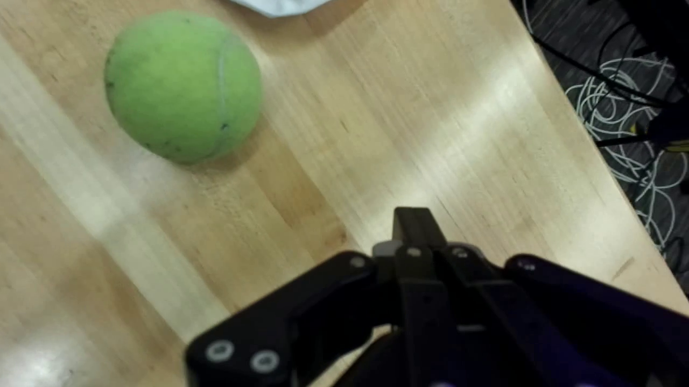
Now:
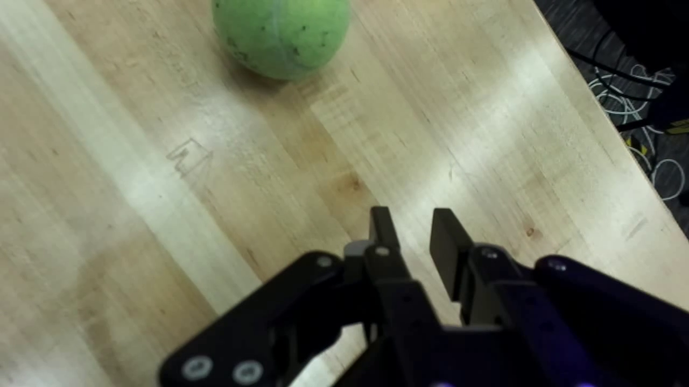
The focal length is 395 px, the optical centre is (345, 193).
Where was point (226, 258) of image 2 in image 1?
[214, 315]
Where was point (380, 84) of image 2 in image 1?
[370, 133]
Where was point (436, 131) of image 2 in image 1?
[425, 179]
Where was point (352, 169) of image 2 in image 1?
[340, 221]
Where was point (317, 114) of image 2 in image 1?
[305, 169]
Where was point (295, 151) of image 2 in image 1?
[282, 206]
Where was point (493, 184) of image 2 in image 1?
[481, 231]
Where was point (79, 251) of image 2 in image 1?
[70, 314]
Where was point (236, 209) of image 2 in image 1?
[224, 267]
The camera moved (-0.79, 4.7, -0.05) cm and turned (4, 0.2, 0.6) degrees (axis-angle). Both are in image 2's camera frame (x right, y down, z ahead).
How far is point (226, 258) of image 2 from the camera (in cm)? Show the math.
Same point in image 1: (214, 315)
Lens distortion: small
Corrected for the turn = (214, 315) rotated by (-4, -0.2, -0.6) degrees = (211, 348)
Shift in y = 348 - 258 = 90 px
Pixels from centre = 348 - 193 = 155 px
Depth = (focal length * move down - pixels from centre * move ahead) / shift = (395 * 4.7 - 155 * (-0.05)) / 90 = (1856.5 - (-7.75)) / 90 = 1864.25 / 90 = 20.7 cm
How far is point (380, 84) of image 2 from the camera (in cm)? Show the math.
Same point in image 1: (370, 133)
Lens distortion: small
Corrected for the turn = (370, 133) rotated by (-4, -0.2, -0.6) degrees = (368, 161)
Shift in y = 161 - 84 = 77 px
Pixels from centre = 161 - 193 = -32 px
Depth = (focal length * move down - pixels from centre * move ahead) / shift = (395 * 4.7 - (-32) * (-0.05)) / 77 = (1856.5 - 1.6) / 77 = 1854.9 / 77 = 24.1 cm
